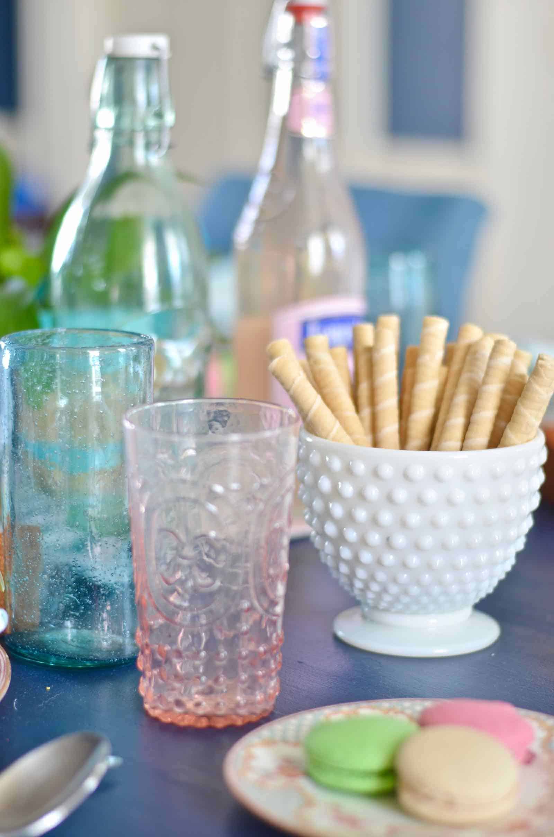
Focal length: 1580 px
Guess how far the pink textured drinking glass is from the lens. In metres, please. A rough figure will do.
0.62 m
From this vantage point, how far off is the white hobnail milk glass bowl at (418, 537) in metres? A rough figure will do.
0.69 m
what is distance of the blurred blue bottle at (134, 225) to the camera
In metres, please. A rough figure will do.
0.93 m
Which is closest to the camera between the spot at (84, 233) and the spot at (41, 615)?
The spot at (41, 615)
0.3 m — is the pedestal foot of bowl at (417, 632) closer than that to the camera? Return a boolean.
False
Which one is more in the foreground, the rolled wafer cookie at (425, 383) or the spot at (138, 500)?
The spot at (138, 500)
